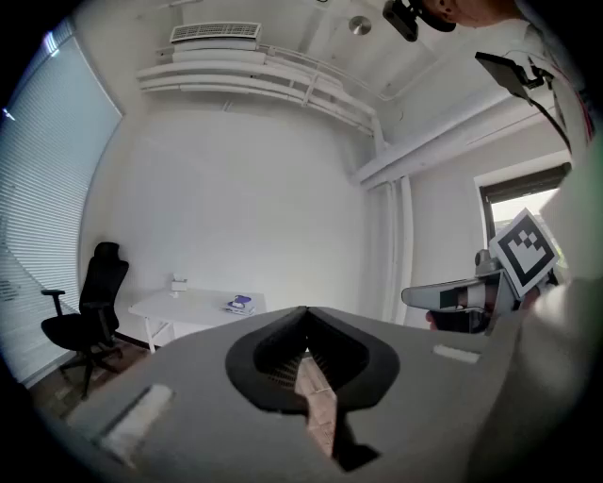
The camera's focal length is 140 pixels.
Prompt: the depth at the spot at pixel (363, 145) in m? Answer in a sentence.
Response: As far as I can tell, the spot at pixel (363, 145) is 1.75 m from the camera.

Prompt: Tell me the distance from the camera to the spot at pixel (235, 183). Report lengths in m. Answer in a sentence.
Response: The spot at pixel (235, 183) is at a depth of 1.17 m.

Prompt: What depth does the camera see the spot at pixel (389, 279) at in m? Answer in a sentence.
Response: The spot at pixel (389, 279) appears at a camera distance of 1.25 m.

